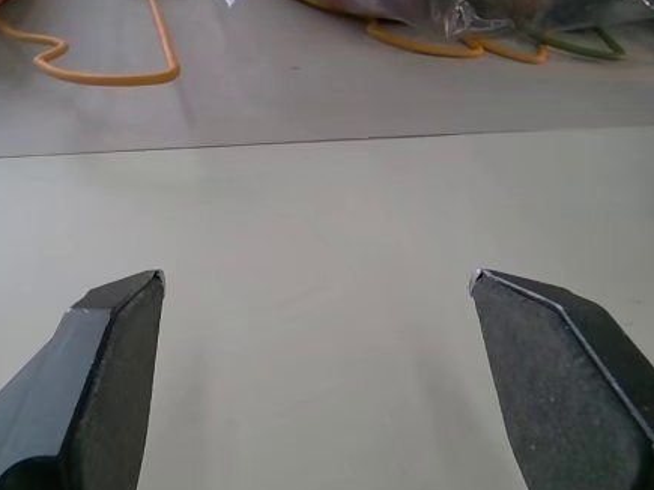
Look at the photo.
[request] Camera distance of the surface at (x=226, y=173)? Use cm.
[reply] Around 22.2cm.
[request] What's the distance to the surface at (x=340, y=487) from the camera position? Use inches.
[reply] 5.0in from the camera.
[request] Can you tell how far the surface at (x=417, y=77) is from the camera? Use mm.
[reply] Roughly 306mm.
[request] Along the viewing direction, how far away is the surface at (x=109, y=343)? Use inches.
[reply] It's roughly 2.8in from the lens.
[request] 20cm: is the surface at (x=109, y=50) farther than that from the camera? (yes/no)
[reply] yes
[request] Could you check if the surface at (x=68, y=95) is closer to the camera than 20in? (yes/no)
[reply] yes
